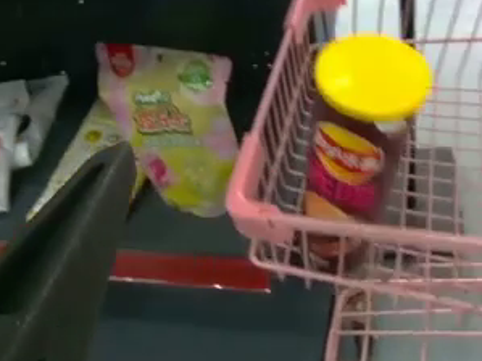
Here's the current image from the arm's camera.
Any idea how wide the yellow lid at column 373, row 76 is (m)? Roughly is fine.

I'd say 0.07 m.

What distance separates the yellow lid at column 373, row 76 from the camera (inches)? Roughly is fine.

It's about 12 in away.

